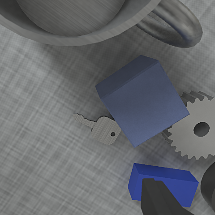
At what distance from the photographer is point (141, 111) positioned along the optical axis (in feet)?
0.530

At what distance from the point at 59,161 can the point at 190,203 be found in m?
0.118

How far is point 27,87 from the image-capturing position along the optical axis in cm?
18.9

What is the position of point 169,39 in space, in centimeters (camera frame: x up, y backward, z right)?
(4.0, -14.9, 3.6)

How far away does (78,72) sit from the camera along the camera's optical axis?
0.627 ft

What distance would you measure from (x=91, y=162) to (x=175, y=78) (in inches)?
3.96

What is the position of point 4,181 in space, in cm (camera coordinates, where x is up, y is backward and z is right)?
(-6.7, -21.0, -9.3)

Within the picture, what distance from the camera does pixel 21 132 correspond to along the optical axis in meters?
0.199

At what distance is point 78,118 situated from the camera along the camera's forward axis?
0.199 meters

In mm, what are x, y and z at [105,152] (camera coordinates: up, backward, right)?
(-40, -215, -2)

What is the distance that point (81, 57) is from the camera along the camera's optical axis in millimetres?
188

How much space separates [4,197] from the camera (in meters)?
0.215

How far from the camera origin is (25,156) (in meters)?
0.206

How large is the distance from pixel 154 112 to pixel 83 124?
0.217 ft

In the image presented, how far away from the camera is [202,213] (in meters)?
0.246
